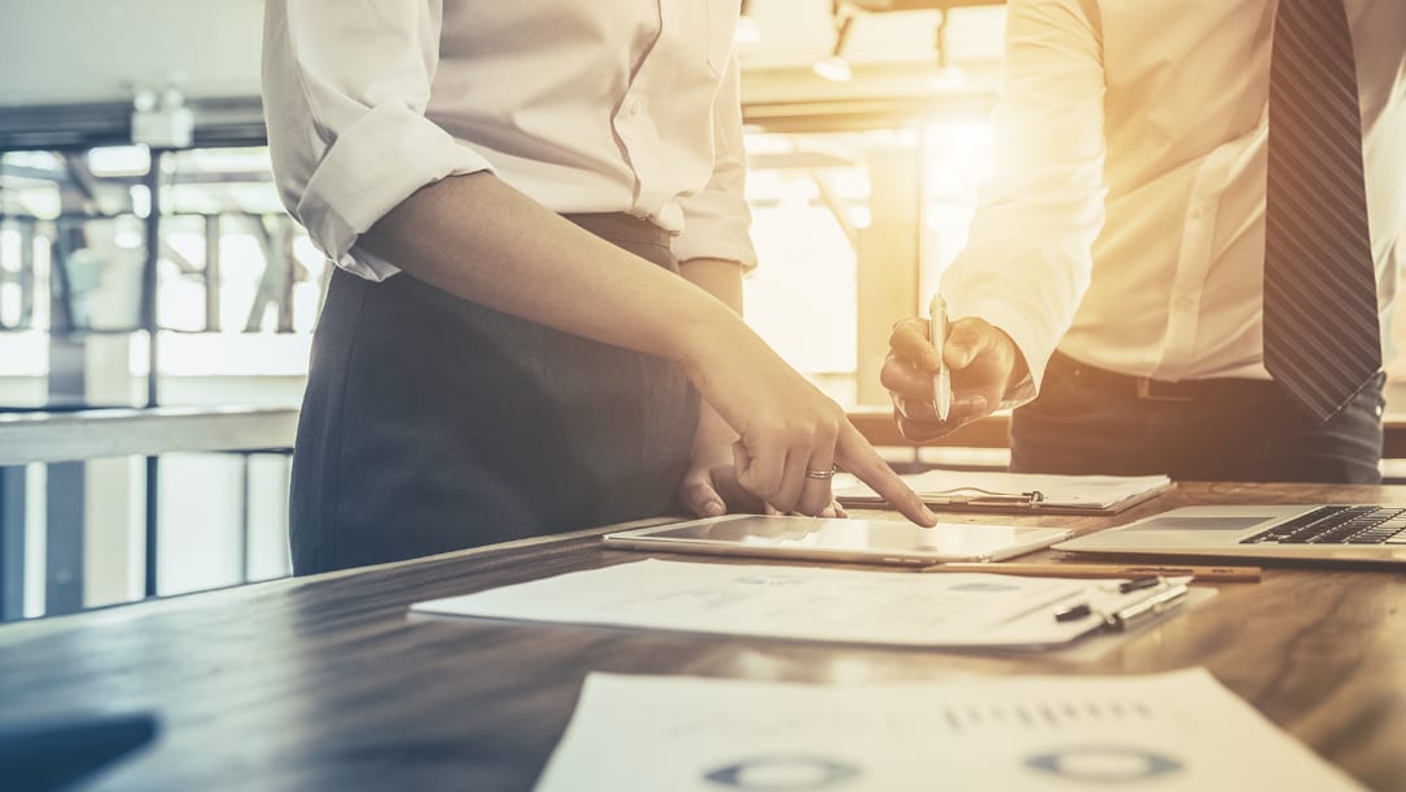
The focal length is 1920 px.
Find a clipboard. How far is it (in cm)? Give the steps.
Pixel: (832, 603)
Edges: (417, 603), (1176, 610)
Apparent size = √((1176 - 417)² + (610 - 603)²) = 759 px
True size ≈ 32.3 cm
Depth = focal length · true size / apparent size = 1920 · 32.3 / 759 = 81.7 cm
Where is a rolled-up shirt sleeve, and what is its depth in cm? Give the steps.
Pixel: (723, 190)
Edges: (715, 258), (734, 55)
Apparent size = √((734 - 715)² + (258 - 55)²) = 204 px
True size ≈ 15.5 cm
Depth = focal length · true size / apparent size = 1920 · 15.5 / 204 = 145.9 cm
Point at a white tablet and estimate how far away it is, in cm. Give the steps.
Pixel: (840, 541)
Edges: (608, 536), (1068, 536)
Apparent size = 1068 - 608 = 460 px
True size ≈ 24.4 cm
Depth = focal length · true size / apparent size = 1920 · 24.4 / 460 = 101.8 cm
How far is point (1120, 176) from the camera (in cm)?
169.4
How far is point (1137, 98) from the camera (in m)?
1.67
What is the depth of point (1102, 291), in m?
1.70
